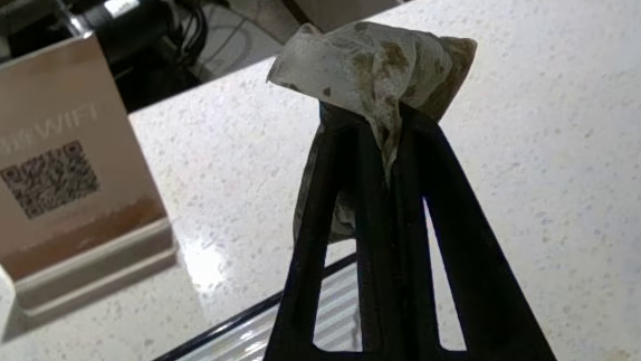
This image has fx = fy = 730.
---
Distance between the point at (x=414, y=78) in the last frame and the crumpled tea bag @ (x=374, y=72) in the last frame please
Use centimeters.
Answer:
0.7 centimeters
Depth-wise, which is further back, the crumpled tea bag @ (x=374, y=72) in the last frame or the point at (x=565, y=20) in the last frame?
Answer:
The point at (x=565, y=20) in the last frame
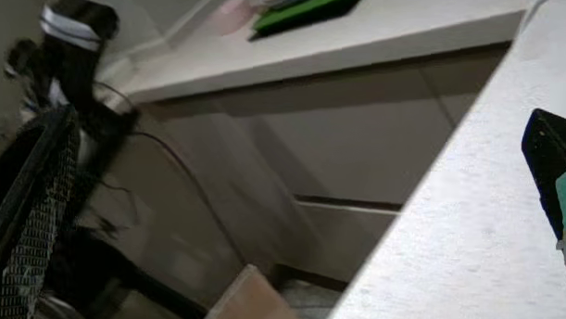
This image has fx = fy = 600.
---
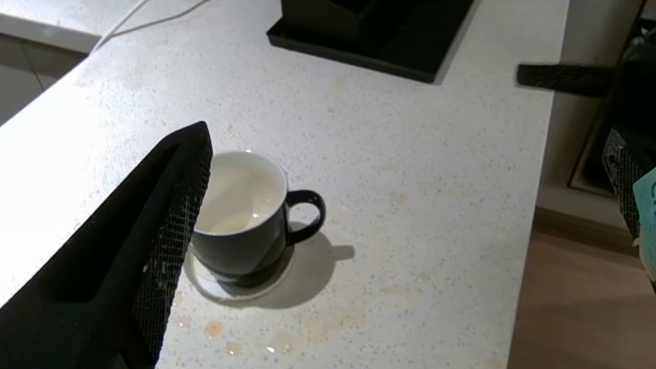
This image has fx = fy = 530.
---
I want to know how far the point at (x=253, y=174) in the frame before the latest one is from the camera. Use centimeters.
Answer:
155.1 centimeters
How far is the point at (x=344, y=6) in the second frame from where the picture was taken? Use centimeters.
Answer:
108.7 centimeters
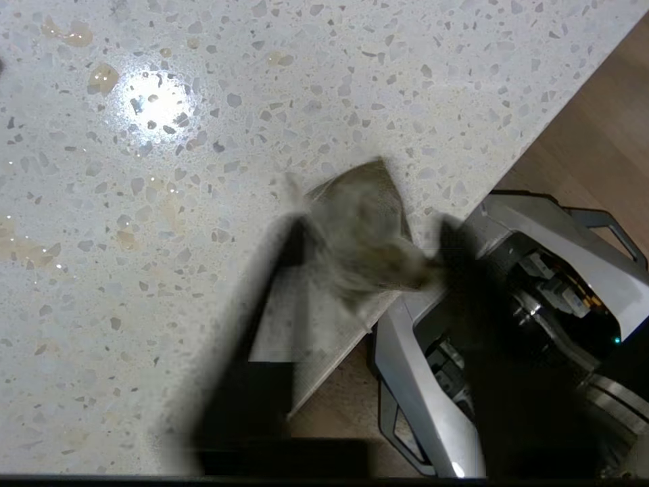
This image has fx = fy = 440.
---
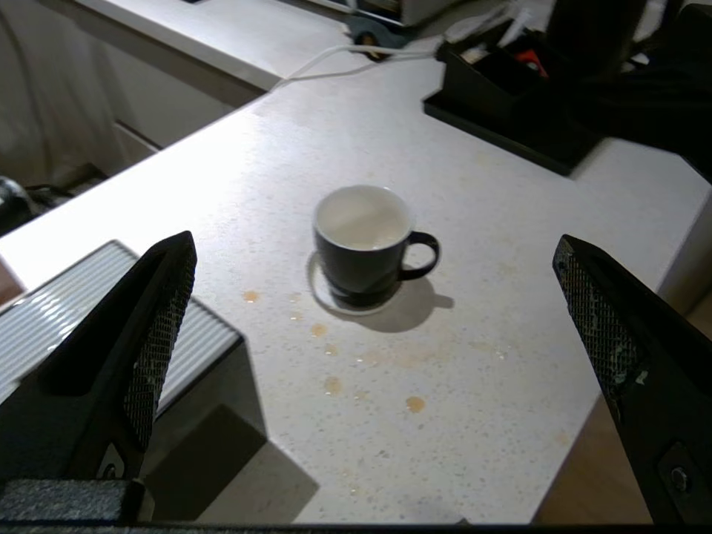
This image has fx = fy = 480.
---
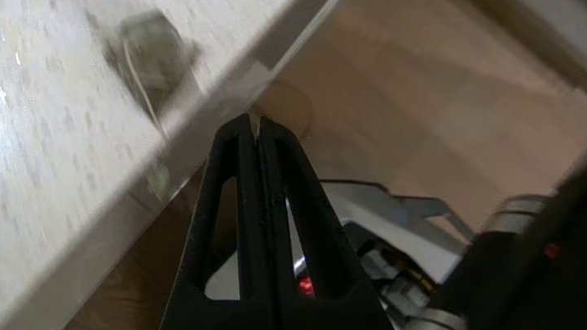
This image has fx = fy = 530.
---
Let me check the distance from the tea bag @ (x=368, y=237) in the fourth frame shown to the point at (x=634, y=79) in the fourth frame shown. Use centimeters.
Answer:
119.6 centimeters
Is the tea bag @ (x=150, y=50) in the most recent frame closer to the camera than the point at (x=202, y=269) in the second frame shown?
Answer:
Yes
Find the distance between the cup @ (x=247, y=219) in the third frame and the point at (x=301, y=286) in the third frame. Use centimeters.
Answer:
8.8 centimeters
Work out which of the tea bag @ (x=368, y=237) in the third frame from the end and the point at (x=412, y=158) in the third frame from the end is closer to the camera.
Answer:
The tea bag @ (x=368, y=237) in the third frame from the end
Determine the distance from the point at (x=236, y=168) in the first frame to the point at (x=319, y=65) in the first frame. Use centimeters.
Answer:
37.0 centimeters
